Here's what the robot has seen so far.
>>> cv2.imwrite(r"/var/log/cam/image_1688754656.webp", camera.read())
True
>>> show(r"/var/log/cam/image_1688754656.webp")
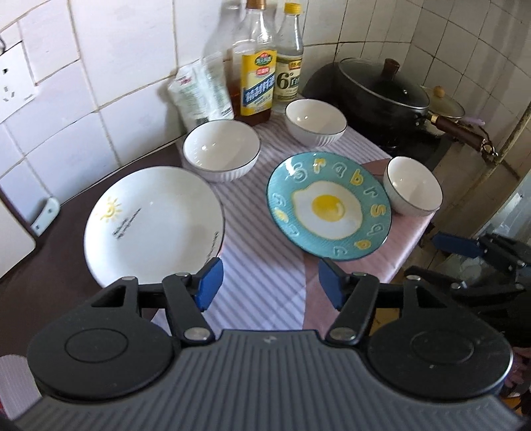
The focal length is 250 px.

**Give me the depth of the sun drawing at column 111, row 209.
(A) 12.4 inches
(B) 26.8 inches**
A

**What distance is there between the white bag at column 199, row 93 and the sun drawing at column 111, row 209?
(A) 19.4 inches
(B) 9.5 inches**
B

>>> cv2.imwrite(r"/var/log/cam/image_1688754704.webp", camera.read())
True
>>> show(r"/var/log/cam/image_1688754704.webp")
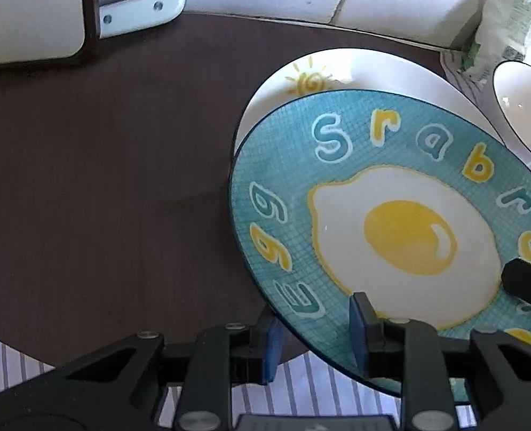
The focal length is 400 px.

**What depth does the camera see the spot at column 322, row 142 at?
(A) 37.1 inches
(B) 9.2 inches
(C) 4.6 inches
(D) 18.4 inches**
B

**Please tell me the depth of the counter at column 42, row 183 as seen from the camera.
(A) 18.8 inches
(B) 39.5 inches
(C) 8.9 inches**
C

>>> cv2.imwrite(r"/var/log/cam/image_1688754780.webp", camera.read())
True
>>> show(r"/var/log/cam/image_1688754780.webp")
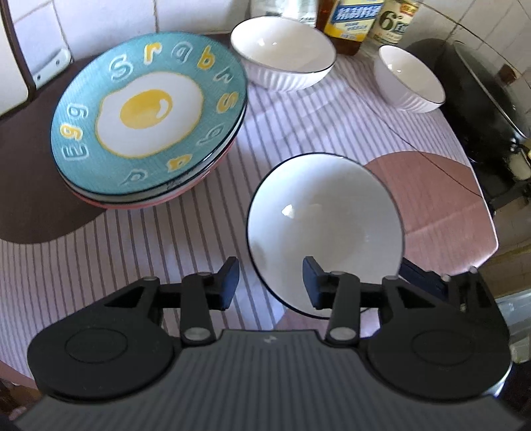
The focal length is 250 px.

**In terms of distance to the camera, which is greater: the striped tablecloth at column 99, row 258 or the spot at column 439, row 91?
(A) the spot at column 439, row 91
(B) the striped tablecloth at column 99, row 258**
A

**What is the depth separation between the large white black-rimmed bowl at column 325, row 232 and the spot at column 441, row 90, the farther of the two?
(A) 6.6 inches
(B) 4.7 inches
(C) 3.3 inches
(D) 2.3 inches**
C

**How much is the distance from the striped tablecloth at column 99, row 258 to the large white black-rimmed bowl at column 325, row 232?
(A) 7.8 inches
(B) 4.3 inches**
A

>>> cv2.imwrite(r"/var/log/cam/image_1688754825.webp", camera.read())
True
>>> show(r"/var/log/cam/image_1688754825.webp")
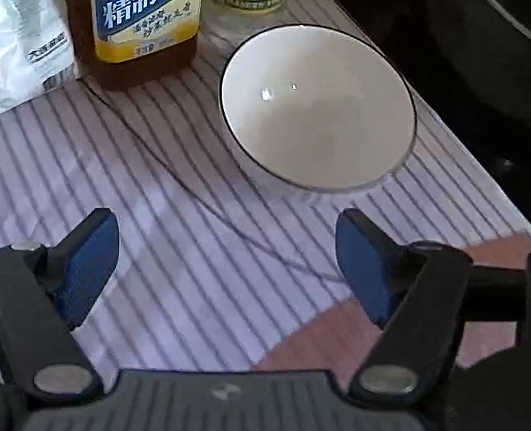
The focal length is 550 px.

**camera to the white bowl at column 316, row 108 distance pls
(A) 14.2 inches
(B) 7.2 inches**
A

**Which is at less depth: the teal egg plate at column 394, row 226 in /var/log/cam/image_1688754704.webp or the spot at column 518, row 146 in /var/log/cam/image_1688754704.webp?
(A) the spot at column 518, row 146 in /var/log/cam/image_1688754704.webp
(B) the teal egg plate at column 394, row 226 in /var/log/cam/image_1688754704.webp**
B

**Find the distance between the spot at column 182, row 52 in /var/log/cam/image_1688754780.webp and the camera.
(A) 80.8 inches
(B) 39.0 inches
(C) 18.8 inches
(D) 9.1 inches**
D

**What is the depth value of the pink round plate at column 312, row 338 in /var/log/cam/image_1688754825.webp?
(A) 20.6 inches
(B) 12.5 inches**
B

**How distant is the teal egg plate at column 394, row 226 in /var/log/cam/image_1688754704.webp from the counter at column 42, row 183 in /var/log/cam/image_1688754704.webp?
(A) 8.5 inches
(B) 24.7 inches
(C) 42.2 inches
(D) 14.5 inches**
A

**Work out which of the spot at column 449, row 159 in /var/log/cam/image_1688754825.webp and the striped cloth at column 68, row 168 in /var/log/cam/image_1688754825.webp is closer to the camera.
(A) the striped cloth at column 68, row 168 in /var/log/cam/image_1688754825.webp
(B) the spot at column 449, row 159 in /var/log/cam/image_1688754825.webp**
A

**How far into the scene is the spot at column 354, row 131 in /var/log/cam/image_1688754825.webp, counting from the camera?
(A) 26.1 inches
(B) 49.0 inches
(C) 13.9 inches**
C

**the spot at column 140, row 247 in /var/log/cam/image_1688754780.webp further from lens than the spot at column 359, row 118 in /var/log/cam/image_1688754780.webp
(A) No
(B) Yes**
A

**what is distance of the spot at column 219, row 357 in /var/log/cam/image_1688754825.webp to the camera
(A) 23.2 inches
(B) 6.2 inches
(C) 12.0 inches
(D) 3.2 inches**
C

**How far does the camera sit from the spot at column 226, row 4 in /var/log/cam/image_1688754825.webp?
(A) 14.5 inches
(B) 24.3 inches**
A

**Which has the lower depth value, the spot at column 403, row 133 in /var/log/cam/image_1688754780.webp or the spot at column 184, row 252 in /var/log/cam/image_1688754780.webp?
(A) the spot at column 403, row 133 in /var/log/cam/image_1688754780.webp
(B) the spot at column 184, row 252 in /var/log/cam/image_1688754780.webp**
B

